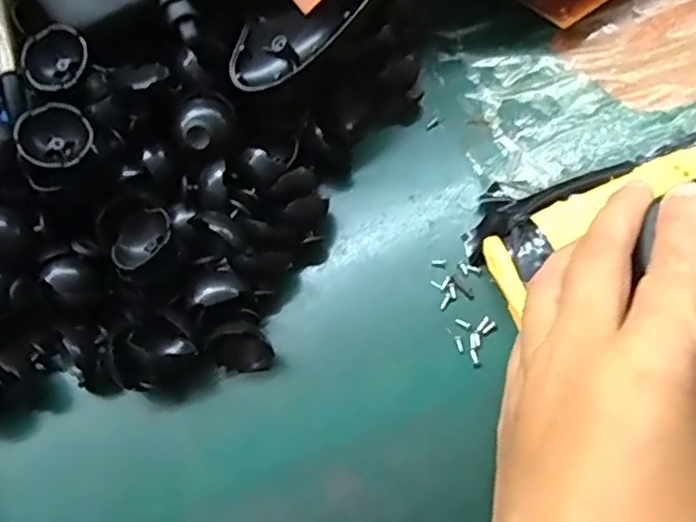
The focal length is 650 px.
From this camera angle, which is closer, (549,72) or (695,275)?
(695,275)

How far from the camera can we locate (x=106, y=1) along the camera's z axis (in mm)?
270

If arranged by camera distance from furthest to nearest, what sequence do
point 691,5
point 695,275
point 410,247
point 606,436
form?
point 691,5 > point 410,247 > point 695,275 > point 606,436

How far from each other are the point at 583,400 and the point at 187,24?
21.1cm

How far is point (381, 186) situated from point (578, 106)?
0.329 feet

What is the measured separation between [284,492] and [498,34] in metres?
0.239

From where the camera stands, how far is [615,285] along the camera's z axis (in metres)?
0.203

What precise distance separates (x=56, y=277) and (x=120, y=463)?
82 mm

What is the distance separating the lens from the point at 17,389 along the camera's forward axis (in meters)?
0.275

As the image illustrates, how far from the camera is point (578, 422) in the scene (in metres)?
0.174

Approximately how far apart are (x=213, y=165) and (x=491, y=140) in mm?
128

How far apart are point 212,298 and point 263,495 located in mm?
79

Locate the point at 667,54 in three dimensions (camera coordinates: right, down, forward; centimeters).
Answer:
(15.4, -9.9, 31.2)

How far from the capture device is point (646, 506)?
15.9 cm

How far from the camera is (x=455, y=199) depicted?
0.960 feet

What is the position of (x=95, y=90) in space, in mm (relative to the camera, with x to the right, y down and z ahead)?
(-110, -74, 282)

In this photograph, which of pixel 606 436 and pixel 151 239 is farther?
pixel 151 239

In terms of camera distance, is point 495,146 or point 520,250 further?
point 495,146

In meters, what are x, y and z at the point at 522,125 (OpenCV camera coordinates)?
(0.082, -0.064, 0.305)

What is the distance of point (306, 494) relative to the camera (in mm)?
246

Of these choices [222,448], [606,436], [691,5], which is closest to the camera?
[606,436]

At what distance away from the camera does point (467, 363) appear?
26.2cm

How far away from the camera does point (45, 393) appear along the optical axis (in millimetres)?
279
